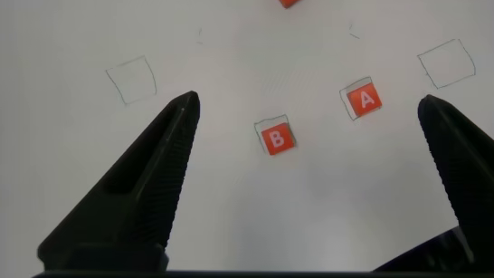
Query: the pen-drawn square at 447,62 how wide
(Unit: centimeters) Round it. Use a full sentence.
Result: The width of the pen-drawn square at 447,62 is 6 cm.
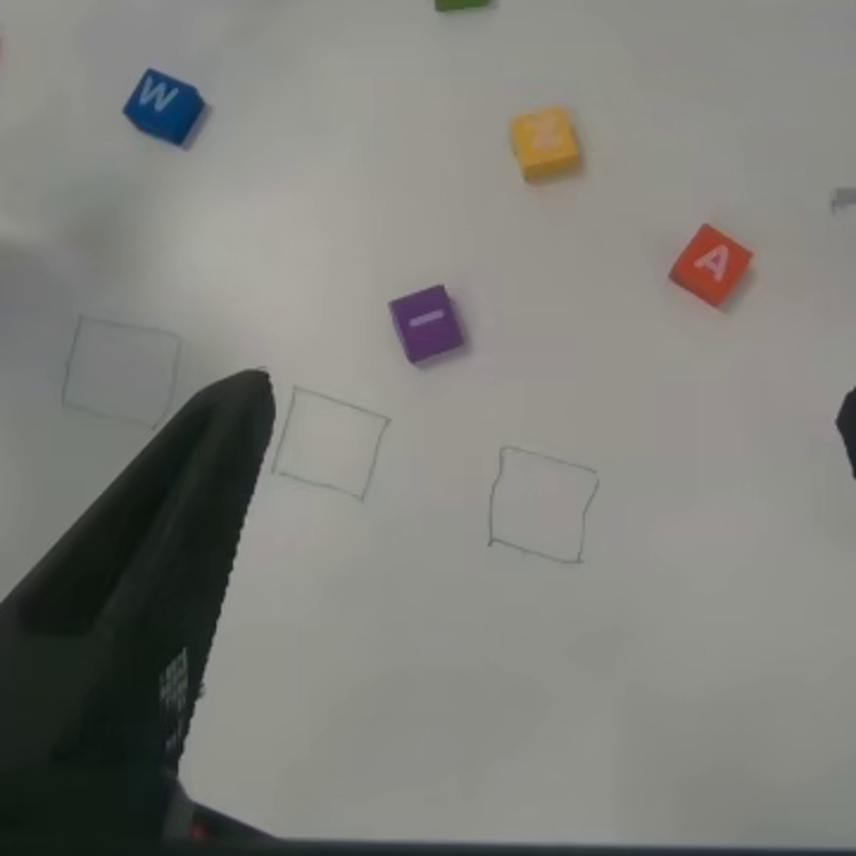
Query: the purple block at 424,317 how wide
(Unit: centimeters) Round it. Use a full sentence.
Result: The width of the purple block at 424,317 is 3 cm.
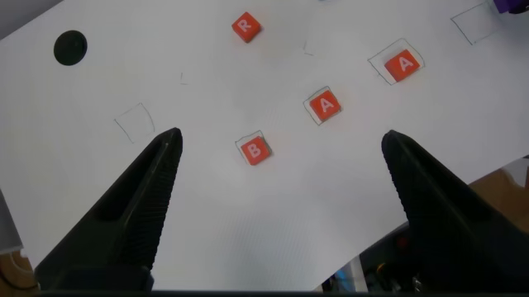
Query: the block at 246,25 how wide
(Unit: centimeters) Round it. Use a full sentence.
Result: The width of the block at 246,25 is 3 cm.
